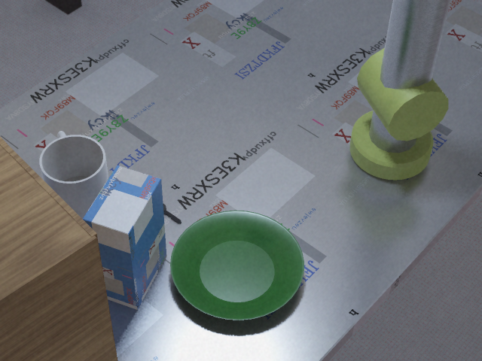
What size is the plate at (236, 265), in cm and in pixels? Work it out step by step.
True size ≈ 17.5 cm
Opposite edges: (170, 265), (303, 265)
Apparent size = 303 - 170 = 133 px
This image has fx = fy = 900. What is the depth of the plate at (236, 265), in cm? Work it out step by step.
Distance from the camera = focal length × true size / apparent size = 900 × 17.5 / 133 = 118.4 cm
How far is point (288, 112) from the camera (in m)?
1.403
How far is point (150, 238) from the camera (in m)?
1.125
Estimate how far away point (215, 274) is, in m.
1.196
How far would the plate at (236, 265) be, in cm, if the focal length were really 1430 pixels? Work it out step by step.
Distance from the camera = focal length × true size / apparent size = 1430 × 17.5 / 133 = 188.2 cm
